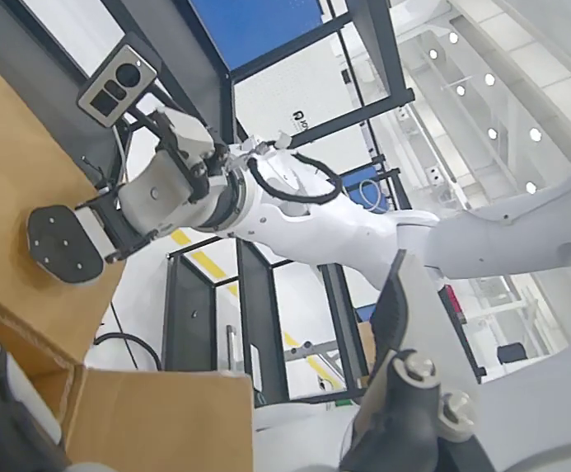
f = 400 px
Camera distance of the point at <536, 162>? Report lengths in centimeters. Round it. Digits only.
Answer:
523
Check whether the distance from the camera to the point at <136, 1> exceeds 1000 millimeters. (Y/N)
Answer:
N
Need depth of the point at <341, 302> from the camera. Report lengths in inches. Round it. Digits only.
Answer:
61
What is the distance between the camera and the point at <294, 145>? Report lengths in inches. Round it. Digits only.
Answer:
31
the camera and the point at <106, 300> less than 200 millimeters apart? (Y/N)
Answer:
N
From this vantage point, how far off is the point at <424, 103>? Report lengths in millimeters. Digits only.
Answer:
5749
